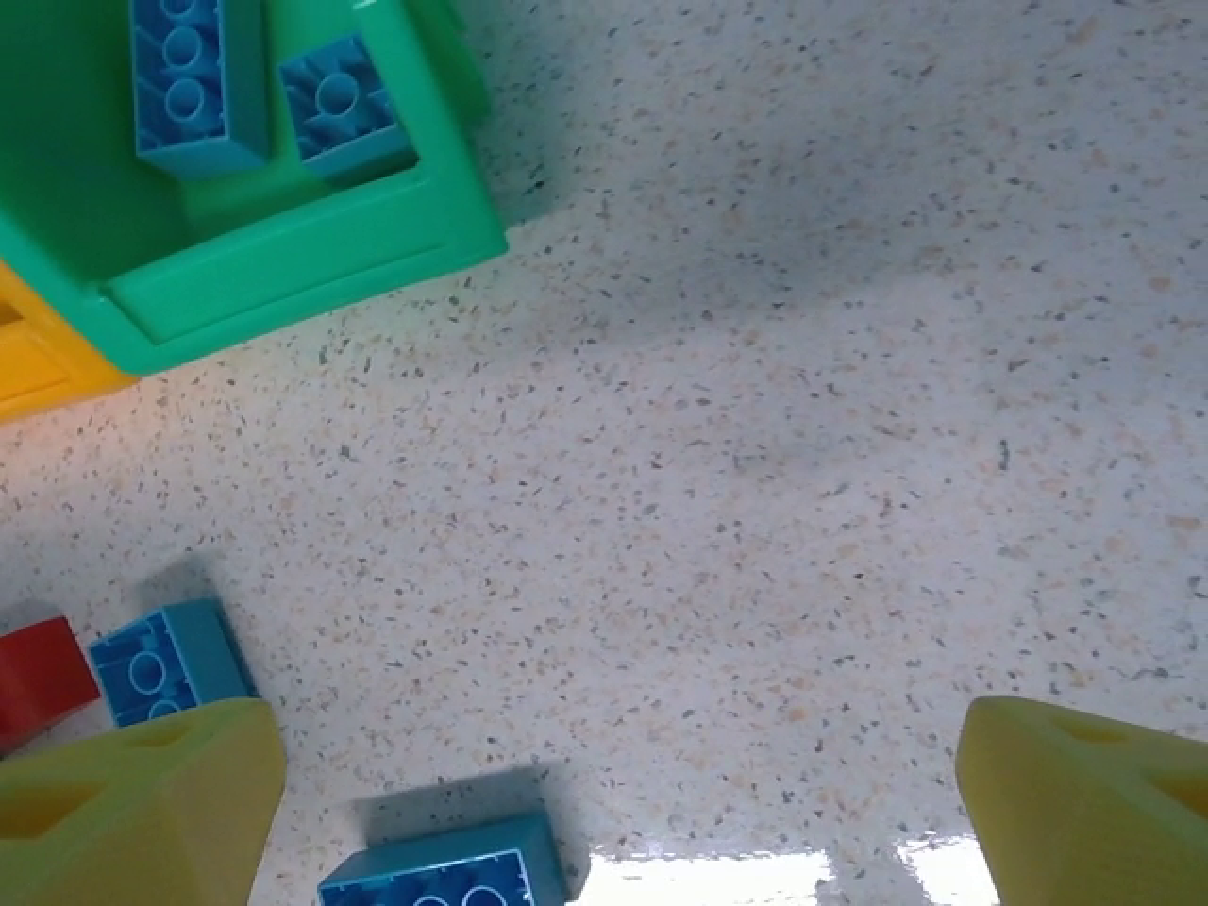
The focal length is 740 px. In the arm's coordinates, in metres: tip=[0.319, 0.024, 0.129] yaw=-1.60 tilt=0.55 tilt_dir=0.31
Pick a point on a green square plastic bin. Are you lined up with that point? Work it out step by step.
Green square plastic bin: at (170, 272)
Where the gripper would land: (702, 604)
Error right in the image ~ -0.134 m
Error up in the image ~ 0.091 m
Image right, in the arm's axes = (cos(yaw), sin(yaw)) = (cos(-1.60), sin(-1.60)) = (-0.029, -1.000)
Image up, in the arm's axes = (-sin(yaw), cos(yaw)) = (1.000, -0.029)
Move = error right * image right + error up * image up = -0.134 * (-0.029, -1.000) + 0.091 * (1.000, -0.029) = (0.095, 0.131) m
Target = tip + move = (0.319, 0.024) + (0.095, 0.131) = (0.414, 0.155) m
Length of the move = sqrt(0.095**2 + 0.131**2) = 0.162 m
Lined up (within 0.02 m)? 0.162 >= 0.02, so no
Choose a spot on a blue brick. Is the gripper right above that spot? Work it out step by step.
Blue brick: at (170, 661)
Where the gripper would land: (702, 604)
Error right in the image ~ -0.159 m
Error up in the image ~ -0.018 m
Image right, in the arm's axes = (cos(yaw), sin(yaw)) = (cos(-1.60), sin(-1.60)) = (-0.029, -1.000)
Image up, in the arm's axes = (-sin(yaw), cos(yaw)) = (1.000, -0.029)
Move = error right * image right + error up * image up = -0.159 * (-0.029, -1.000) + (-0.018) * (1.000, -0.029) = (-0.013, 0.160) m
Target = tip + move = (0.319, 0.024) + (-0.013, 0.160) = (0.306, 0.184) m
Length of the move = sqrt((-0.013)**2 + 0.160**2) = 0.161 m
Lined up (within 0.02 m)? 0.161 >= 0.02, so no
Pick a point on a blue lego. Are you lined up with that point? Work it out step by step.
Blue lego: at (195, 48)
Where the gripper would land: (702, 604)
Error right in the image ~ -0.149 m
Error up in the image ~ 0.170 m
Image right, in the arm's axes = (cos(yaw), sin(yaw)) = (cos(-1.60), sin(-1.60)) = (-0.029, -1.000)
Image up, in the arm's axes = (-sin(yaw), cos(yaw)) = (1.000, -0.029)
Move = error right * image right + error up * image up = -0.149 * (-0.029, -1.000) + 0.170 * (1.000, -0.029) = (0.174, 0.144) m
Target = tip + move = (0.319, 0.024) + (0.174, 0.144) = (0.493, 0.168) m
Length of the move = sqrt(0.174**2 + 0.144**2) = 0.226 m
Lined up (within 0.02 m)? 0.226 >= 0.02, so no
